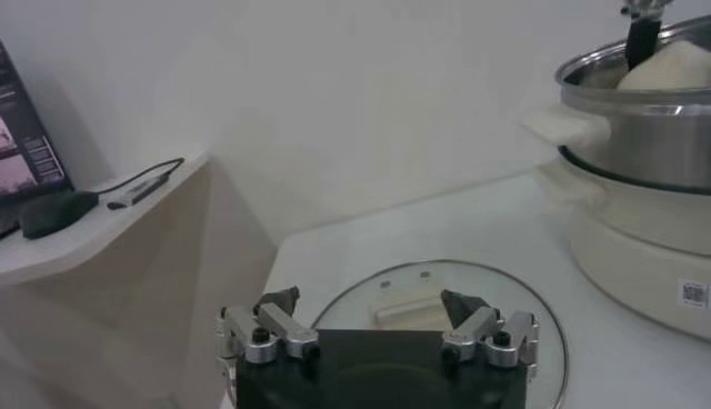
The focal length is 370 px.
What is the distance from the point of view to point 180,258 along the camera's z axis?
2.463ft

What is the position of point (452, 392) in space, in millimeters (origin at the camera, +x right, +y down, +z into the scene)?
(33, 65, 126)

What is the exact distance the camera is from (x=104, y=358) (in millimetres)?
880

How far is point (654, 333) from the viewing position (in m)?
0.327

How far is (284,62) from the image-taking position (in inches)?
23.14

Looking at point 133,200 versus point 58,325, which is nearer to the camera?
point 133,200

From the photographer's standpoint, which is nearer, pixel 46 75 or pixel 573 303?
pixel 573 303

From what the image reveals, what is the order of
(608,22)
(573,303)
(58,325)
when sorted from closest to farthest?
(573,303) → (608,22) → (58,325)

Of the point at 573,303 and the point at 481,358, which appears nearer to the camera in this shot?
the point at 481,358

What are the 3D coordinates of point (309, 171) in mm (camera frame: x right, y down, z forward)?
(-87, -63, 667)

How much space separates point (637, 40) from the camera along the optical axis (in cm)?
32.1

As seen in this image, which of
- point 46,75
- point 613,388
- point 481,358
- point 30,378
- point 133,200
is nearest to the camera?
point 481,358

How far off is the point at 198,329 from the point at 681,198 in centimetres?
87.7

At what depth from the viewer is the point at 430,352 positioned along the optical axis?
0.493ft

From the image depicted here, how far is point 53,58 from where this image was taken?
23.16 inches

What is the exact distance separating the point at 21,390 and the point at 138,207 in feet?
2.772

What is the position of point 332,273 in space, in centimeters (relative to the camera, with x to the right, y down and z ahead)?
(-3.7, 10.3, 55.8)

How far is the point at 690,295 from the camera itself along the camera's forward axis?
0.291m

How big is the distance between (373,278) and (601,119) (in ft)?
1.077

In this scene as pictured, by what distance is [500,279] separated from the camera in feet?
1.447

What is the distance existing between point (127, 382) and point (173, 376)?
130 millimetres

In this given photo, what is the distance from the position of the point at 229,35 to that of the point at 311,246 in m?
0.370

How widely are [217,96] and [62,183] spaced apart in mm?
304
